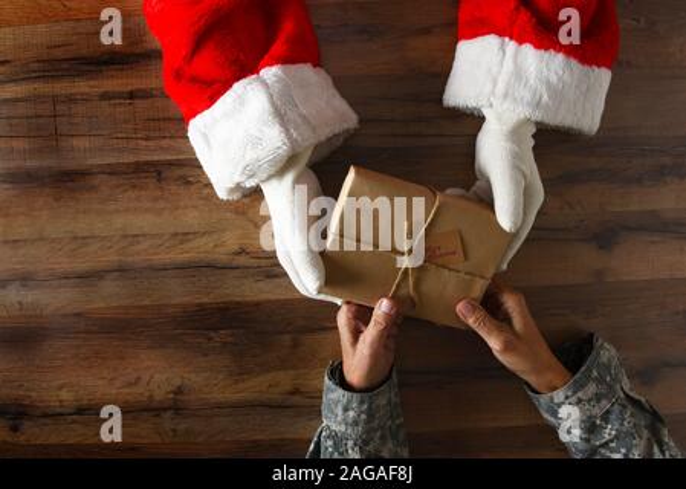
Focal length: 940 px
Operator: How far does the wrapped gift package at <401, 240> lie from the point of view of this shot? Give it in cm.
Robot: 116.4 centimeters
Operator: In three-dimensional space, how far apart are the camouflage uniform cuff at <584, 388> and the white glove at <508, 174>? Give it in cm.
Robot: 31.4 centimeters
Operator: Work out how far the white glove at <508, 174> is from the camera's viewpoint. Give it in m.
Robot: 1.195 meters
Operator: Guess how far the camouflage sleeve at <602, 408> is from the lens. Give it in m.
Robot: 1.265 meters
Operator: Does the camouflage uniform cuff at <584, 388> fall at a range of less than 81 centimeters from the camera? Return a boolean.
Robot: false
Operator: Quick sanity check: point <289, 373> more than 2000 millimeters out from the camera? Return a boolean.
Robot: false
